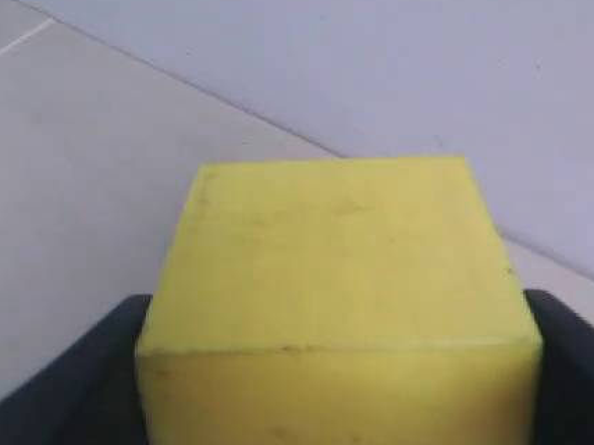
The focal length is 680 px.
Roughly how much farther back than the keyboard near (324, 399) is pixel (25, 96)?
This photo doesn't show any keyboard.

